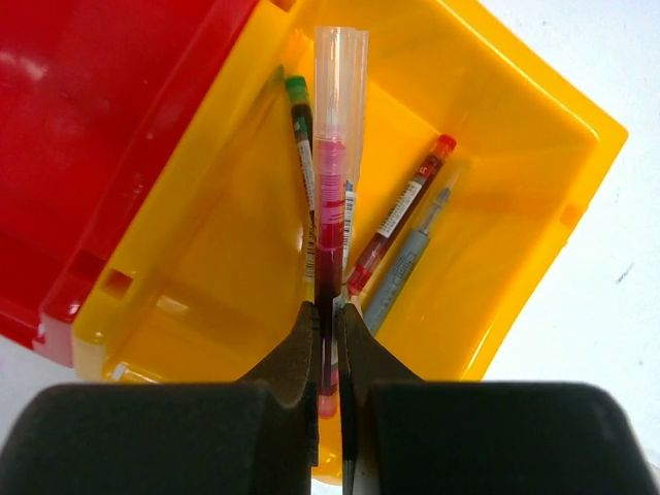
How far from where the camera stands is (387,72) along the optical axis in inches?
6.78

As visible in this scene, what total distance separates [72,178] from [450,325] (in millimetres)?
167

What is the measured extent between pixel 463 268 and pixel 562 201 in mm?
47

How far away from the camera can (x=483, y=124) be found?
0.164 metres

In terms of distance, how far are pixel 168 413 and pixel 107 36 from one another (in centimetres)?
18.5

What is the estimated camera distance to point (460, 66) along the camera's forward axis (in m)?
0.140

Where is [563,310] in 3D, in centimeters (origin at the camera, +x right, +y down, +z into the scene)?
(12.8, 3.4, 22.5)

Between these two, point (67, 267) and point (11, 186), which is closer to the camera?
point (67, 267)

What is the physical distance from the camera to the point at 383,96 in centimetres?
18.7

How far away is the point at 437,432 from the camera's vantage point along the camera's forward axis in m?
0.032

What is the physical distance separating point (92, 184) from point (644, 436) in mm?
336

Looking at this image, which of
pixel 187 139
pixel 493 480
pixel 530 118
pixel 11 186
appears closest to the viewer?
pixel 493 480

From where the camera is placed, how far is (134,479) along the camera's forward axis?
0.098 ft

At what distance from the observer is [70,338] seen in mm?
113

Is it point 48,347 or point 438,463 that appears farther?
point 48,347

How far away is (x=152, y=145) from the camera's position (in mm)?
108

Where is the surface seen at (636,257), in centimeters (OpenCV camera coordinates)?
(17.2, 0.4, 22.9)
